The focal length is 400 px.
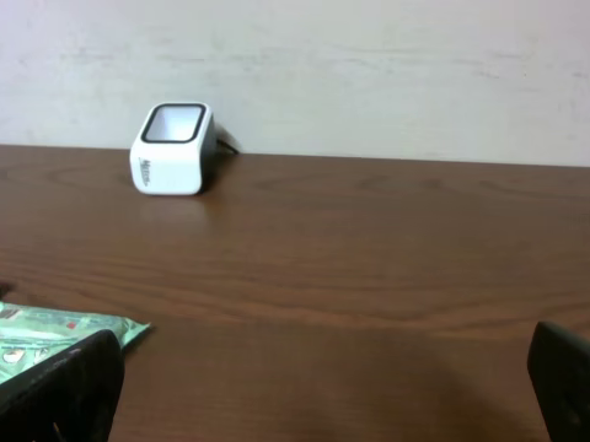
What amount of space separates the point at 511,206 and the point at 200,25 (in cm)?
46.7

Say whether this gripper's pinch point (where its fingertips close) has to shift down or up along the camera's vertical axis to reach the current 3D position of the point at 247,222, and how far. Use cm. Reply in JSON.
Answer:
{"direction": "up", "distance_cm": 3.2}

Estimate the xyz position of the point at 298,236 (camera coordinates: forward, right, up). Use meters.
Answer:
(0.428, 0.004, -0.016)

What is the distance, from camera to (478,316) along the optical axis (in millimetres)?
316

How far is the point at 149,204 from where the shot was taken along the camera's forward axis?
19.62 inches

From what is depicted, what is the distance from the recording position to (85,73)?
608 millimetres

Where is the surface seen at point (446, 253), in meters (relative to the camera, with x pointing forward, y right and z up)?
(0.390, 0.152, -0.033)

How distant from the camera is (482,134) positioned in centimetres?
55.4

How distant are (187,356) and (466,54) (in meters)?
0.49

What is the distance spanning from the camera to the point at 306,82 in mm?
561

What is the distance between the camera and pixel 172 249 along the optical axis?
414 mm

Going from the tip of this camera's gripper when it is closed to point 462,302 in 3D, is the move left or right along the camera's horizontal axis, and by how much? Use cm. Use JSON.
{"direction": "right", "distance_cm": 13.7}

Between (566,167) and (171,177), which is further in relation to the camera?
(566,167)

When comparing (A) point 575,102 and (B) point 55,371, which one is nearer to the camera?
(B) point 55,371

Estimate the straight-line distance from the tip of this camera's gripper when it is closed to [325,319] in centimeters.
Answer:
23.3

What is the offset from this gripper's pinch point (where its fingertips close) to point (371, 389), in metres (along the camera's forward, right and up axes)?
(0.171, 0.047, -0.080)

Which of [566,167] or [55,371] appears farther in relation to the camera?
[566,167]

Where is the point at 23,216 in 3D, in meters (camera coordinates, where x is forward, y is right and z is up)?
(0.483, -0.316, 0.005)

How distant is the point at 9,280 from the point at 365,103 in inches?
18.21

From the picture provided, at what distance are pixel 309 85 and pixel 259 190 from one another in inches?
6.76

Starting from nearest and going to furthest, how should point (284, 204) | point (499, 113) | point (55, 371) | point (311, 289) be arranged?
point (55, 371), point (311, 289), point (284, 204), point (499, 113)

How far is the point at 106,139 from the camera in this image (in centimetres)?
66.0

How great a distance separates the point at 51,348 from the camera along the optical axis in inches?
10.75

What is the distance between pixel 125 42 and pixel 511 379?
61.4 cm

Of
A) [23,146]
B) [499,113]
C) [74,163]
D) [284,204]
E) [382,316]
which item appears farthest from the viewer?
[23,146]

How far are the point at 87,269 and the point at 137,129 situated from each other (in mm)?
318

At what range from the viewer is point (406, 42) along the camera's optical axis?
0.51 m
